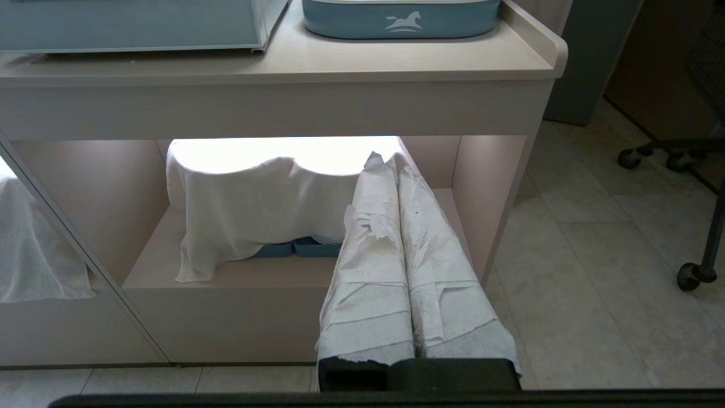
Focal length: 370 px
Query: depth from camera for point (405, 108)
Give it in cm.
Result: 55.0 cm
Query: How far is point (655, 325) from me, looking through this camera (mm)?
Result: 1212 mm
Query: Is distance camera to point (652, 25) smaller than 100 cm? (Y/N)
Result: N
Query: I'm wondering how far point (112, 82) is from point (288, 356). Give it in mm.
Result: 830 mm
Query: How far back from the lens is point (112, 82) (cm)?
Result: 51.2 cm
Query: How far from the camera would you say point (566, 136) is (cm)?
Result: 195.7 cm
